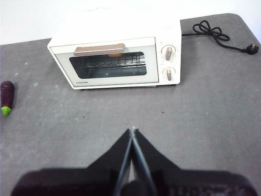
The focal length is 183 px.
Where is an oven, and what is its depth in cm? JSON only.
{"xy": [118, 45], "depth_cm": 47.0}
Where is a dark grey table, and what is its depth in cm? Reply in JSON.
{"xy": [204, 114], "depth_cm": 51.7}
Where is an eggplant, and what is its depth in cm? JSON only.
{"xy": [7, 96], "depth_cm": 64.9}
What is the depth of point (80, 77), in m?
0.587
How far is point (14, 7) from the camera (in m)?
0.826
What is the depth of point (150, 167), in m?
0.081
